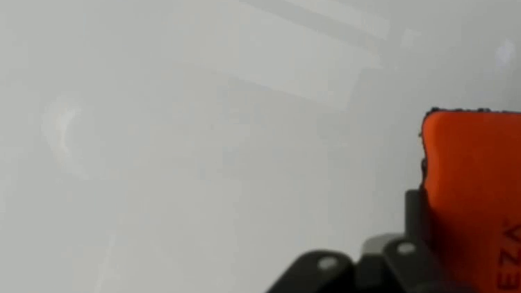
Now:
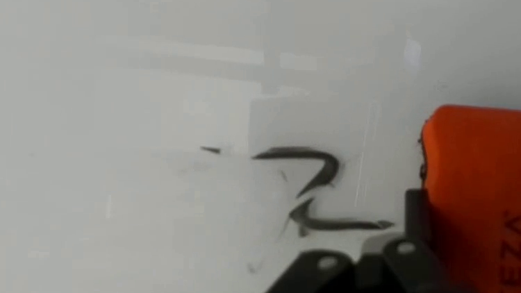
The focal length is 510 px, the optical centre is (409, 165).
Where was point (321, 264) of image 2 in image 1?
on the gripper
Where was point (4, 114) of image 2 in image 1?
hidden
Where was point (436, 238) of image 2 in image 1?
on the gripper
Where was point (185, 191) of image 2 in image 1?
out of view
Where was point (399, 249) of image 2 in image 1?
on the gripper
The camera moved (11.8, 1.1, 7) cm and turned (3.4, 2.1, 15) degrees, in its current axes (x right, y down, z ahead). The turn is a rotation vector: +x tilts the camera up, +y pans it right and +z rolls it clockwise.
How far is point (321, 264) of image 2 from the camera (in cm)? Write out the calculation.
Match in image 1: it moves with the camera, so can't triangulate
Estimated depth ≈ 11.5 cm
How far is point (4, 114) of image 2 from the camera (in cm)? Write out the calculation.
Match in image 1: hidden, so can't triangulate
Estimated depth ≈ 14.9 cm
